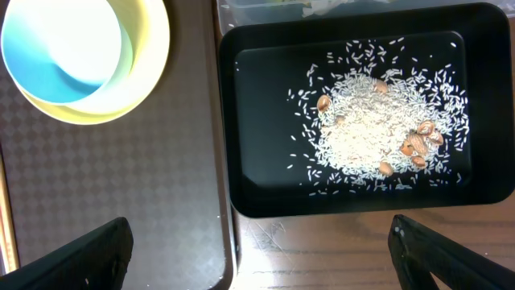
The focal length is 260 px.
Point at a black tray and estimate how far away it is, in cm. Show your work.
Position in the image: (270, 51)
Edges: (362, 16), (374, 209)
Apparent size = √((374 − 362)² + (209 − 16)²) = 193 px
True size ≈ 19.2 cm
Depth = focal length × true size / apparent size = 260 × 19.2 / 193 = 25.9 cm
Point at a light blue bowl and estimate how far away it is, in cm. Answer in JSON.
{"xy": [61, 51], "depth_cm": 29.5}
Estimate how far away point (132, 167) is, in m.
0.301
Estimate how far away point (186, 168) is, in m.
0.298
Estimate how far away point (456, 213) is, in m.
0.285
